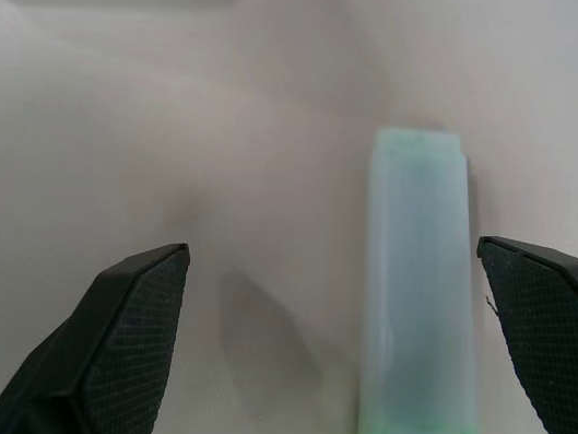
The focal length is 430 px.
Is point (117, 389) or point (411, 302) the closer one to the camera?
point (117, 389)

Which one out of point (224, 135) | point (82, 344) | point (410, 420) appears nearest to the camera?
point (82, 344)

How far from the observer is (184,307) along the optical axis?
4.04 inches

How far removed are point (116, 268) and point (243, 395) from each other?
0.043 metres

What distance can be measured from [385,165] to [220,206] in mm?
44

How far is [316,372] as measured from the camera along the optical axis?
0.332ft

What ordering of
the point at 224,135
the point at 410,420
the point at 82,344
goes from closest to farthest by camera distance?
the point at 82,344
the point at 410,420
the point at 224,135

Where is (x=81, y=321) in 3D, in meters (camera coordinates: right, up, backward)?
(-0.030, -0.015, -0.063)

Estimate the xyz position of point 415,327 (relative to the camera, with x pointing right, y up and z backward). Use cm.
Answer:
(2.7, -2.4, -9.2)

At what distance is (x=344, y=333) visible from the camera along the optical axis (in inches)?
4.11

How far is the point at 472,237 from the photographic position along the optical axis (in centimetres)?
11.5

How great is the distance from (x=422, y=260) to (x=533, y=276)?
25 mm

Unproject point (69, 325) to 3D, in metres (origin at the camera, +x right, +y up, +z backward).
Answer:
(-0.032, -0.016, -0.063)

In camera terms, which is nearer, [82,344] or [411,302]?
[82,344]

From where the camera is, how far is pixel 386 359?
0.298ft

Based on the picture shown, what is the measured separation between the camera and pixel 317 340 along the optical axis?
0.339ft

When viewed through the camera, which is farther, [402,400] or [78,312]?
[402,400]

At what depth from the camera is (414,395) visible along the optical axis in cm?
8.8

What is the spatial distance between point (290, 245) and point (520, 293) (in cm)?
5.3

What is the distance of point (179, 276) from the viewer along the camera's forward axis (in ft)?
0.308

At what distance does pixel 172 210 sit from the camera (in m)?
0.112

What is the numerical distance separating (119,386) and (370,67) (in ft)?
0.361
